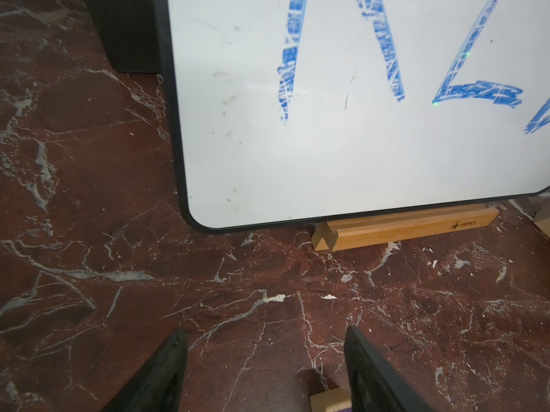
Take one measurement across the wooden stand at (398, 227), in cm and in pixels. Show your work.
True span ~ 19.0 cm
Opposite edges: (311, 238), (496, 216)
Span in pixels = sqrt((496 - 311)**2 + (238 - 216)**2) = 186 px
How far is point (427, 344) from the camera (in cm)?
22.8
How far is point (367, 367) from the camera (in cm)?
7.4
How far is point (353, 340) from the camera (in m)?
0.086
